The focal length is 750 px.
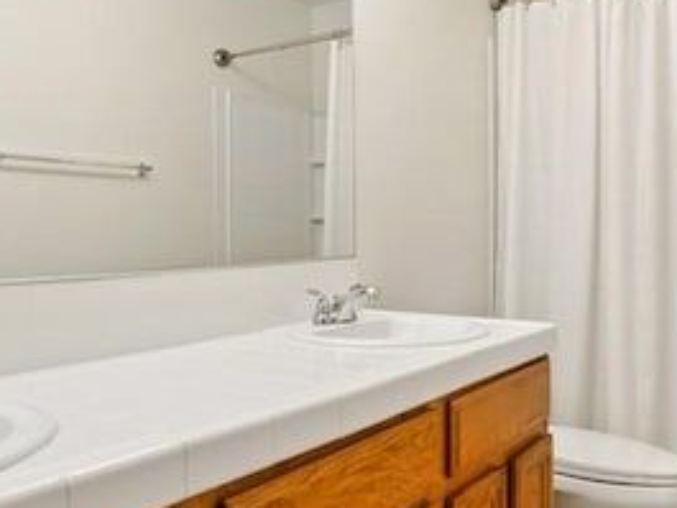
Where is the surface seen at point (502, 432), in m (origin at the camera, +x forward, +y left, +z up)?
(1.57, -0.32, -0.36)

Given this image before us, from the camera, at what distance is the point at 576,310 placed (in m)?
2.73

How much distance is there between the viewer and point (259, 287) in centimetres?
176

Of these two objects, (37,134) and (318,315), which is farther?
(318,315)

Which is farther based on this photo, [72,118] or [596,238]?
[596,238]

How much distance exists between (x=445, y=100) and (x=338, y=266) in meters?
0.86

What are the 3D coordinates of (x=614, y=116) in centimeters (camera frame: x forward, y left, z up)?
(265, -92, 47)

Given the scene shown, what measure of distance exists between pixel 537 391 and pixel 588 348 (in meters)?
1.06

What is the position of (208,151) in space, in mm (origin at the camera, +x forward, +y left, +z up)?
(1646, 295, 229)

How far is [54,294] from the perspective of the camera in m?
1.28

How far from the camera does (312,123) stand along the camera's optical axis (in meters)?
1.94

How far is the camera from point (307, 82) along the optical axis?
192 cm

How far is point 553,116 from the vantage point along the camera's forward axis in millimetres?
2776

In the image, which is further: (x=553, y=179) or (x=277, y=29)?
(x=553, y=179)

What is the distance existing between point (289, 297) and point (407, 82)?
2.88 feet

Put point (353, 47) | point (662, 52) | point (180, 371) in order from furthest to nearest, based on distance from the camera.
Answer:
point (662, 52) > point (353, 47) > point (180, 371)

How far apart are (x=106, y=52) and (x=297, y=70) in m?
0.60

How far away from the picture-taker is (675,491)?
212 cm

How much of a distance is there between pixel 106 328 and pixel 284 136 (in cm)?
72

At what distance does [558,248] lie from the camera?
276 cm

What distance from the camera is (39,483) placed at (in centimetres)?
66

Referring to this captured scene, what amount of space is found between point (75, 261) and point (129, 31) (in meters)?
0.48

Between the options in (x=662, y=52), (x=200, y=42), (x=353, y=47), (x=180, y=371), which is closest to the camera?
(x=180, y=371)
